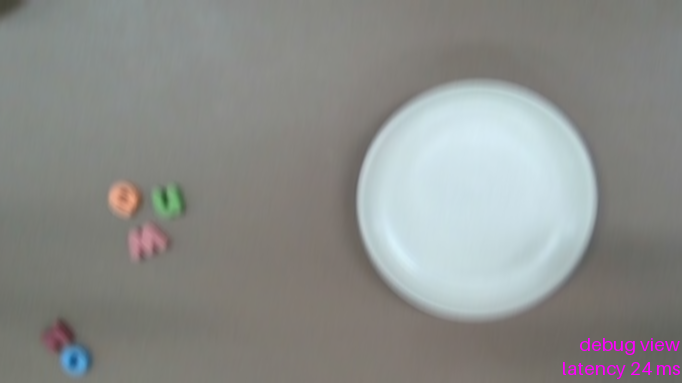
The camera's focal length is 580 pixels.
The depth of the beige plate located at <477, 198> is 51cm.
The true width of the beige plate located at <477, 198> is 20cm.
